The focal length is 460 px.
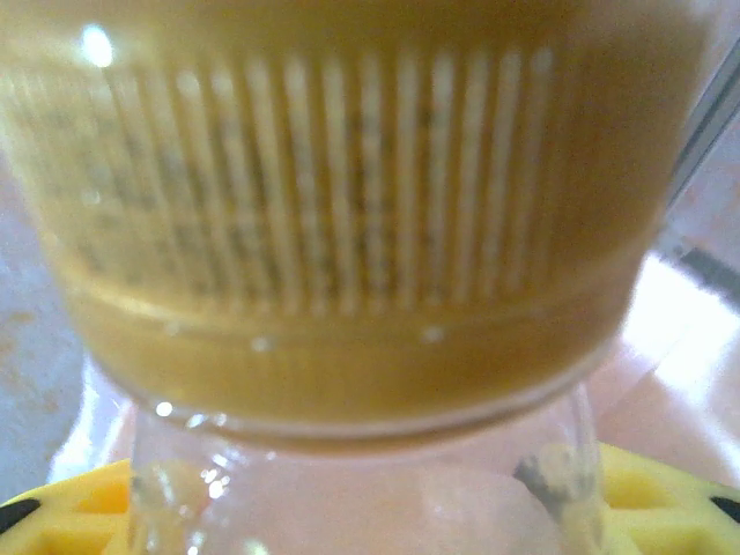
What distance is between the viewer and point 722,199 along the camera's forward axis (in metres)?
0.561

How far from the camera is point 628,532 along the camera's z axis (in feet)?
0.180

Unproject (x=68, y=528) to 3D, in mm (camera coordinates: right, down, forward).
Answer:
(-39, 33, 59)

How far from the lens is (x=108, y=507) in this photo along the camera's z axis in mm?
65

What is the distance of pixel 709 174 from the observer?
0.561 m

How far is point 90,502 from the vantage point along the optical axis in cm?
6.5

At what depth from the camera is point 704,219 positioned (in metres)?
0.589

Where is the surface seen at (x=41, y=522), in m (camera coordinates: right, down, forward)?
(-0.043, 0.032, 0.059)

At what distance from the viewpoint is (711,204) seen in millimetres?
574

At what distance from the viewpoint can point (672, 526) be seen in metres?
0.055

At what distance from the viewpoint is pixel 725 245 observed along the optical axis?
0.581 m
